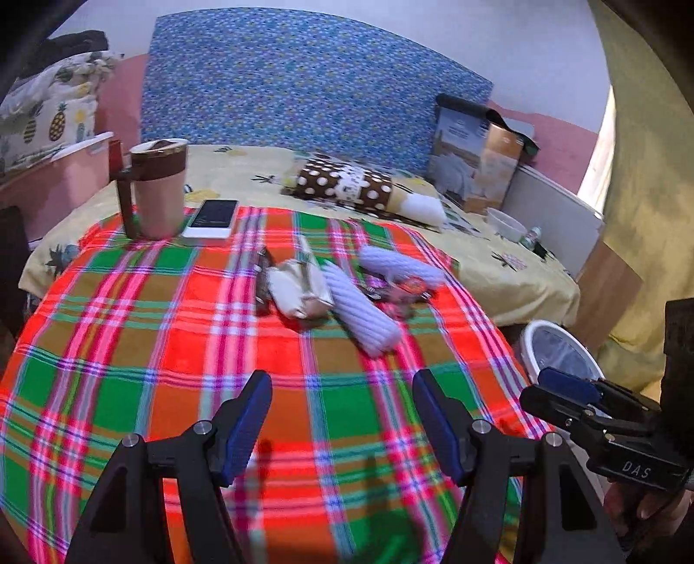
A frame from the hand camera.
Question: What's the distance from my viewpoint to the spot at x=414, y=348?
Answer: Close to 26.6cm.

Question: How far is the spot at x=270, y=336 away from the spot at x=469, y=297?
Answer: Estimated: 28.2cm.

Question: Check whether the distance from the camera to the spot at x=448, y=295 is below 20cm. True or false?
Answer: False.

